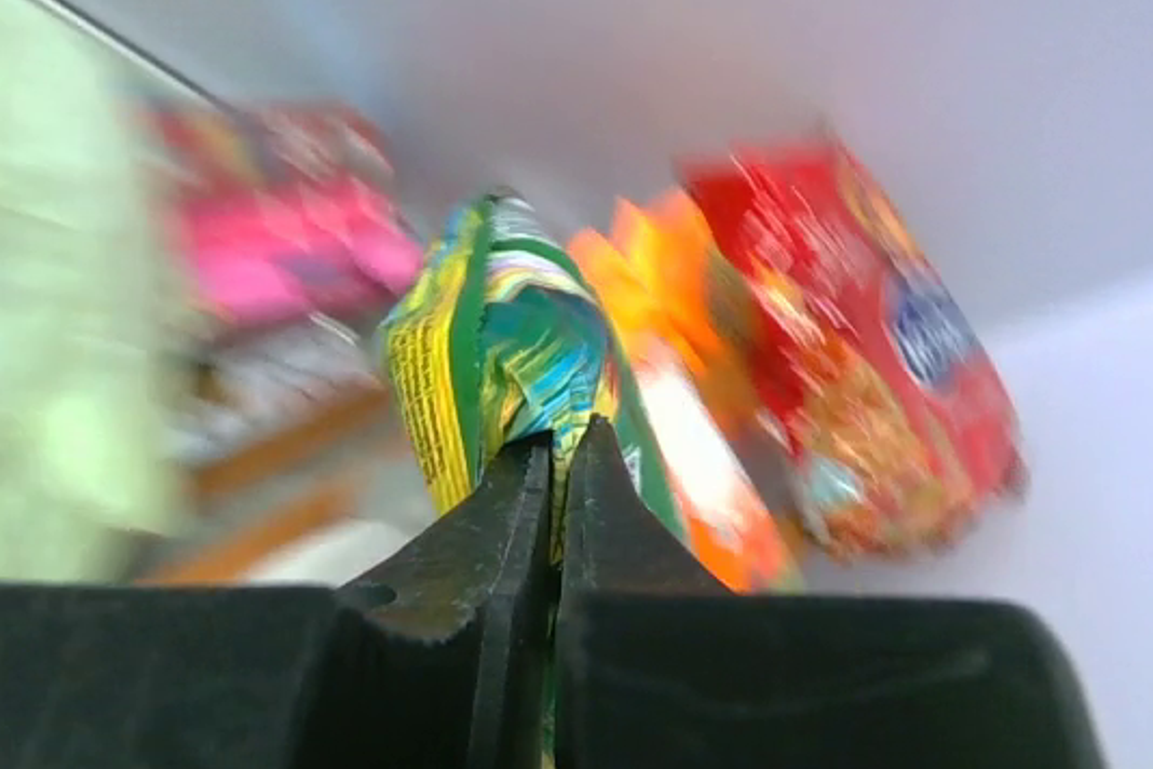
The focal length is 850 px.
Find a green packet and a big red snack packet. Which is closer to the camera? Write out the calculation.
Green packet: pixel (499, 346), depth ~ 14.1 cm
Big red snack packet: pixel (877, 385), depth ~ 40.0 cm
Compare the depths: 14.1 < 40.0
Closer to the camera: green packet
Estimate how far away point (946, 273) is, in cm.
62.2
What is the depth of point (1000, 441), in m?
0.47
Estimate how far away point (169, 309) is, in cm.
40.2
